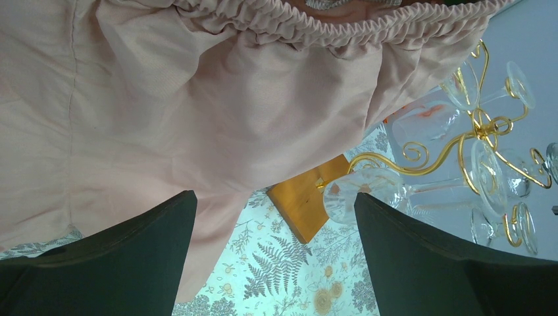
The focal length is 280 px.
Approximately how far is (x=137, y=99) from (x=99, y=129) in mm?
67

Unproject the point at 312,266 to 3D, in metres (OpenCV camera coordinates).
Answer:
(0.060, 0.197, 0.528)

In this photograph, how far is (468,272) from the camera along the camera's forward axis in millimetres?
61

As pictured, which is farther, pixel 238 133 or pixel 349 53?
pixel 238 133

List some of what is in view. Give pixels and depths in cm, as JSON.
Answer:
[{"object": "pink shorts", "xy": [197, 112], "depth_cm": 21.8}]

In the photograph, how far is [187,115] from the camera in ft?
0.726

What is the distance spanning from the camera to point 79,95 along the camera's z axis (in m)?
0.183

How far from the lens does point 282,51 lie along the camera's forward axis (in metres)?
0.144

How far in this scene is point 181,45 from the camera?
0.133 m

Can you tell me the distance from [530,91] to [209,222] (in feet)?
2.324

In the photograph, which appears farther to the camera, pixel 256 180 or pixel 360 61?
pixel 256 180

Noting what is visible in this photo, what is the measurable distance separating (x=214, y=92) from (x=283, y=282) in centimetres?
39.9

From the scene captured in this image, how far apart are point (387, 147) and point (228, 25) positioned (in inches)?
28.19

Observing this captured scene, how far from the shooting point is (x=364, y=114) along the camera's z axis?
0.693 feet

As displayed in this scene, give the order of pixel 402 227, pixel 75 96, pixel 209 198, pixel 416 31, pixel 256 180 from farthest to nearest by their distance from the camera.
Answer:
pixel 209 198
pixel 256 180
pixel 75 96
pixel 416 31
pixel 402 227

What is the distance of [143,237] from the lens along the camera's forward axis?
0.301 feet

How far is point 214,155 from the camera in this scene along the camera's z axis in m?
0.286

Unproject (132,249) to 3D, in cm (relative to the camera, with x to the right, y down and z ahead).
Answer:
(-4.5, 2.7, 8.5)
